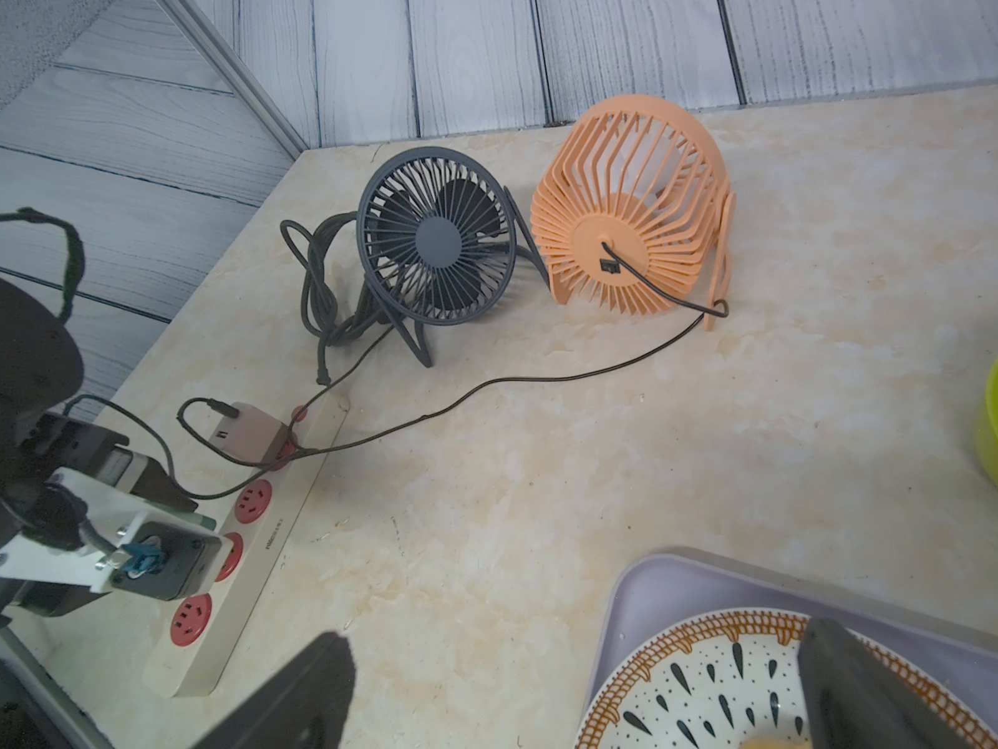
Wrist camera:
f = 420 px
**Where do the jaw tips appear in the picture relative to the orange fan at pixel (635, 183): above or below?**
In the picture, the jaw tips are below the orange fan at pixel (635, 183).

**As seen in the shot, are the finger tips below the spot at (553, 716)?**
No.

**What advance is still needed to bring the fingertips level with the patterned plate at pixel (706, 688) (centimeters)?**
7.1 centimeters from the fingertips.

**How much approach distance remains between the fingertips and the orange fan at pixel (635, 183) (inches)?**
About 9.9 inches along the axis.

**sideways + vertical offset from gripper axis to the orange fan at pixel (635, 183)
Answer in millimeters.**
The alignment correction needed for the orange fan at pixel (635, 183) in the gripper's own frame is 51 millimeters right and 83 millimeters up.

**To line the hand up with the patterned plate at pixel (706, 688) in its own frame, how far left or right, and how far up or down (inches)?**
Aligning the claw with the patterned plate at pixel (706, 688) in the end effector's frame takes 3.0 inches right and 5.2 inches down.

